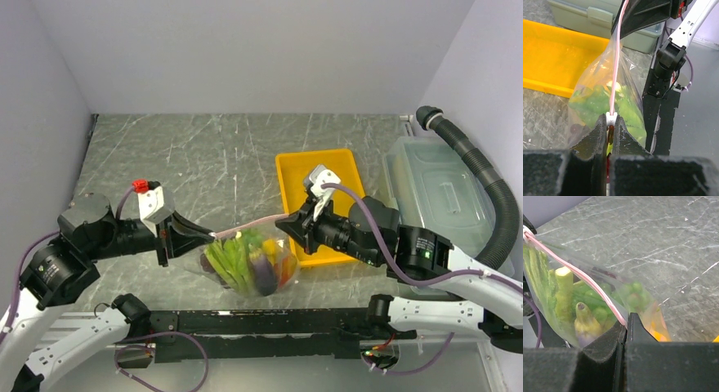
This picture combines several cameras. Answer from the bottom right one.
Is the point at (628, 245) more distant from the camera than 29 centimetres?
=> yep
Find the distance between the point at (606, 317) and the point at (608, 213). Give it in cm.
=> 57.4 centimetres
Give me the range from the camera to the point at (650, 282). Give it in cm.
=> 53.1 centimetres
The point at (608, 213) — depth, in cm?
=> 67.8 centimetres
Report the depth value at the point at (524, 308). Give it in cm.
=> 56.2 centimetres
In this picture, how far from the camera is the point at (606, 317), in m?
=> 0.195 metres
